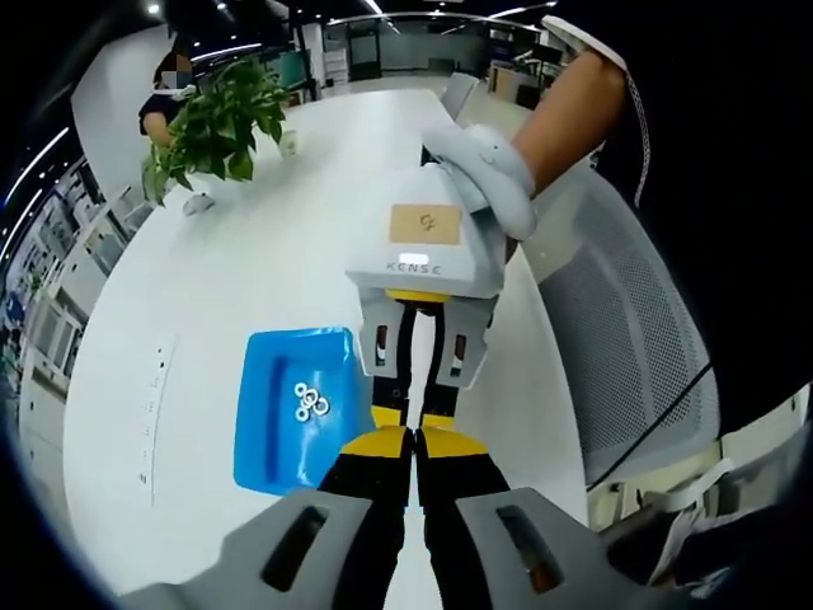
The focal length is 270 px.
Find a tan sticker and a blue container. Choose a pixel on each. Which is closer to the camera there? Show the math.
Tan sticker: at (416, 223), depth ≈ 9.3 cm
Blue container: at (283, 454), depth ≈ 23.3 cm
Comparison: 9.3 < 23.3
Closer to the camera: tan sticker
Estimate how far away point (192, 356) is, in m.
0.299
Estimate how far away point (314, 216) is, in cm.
46.0
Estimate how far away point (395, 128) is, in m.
0.736
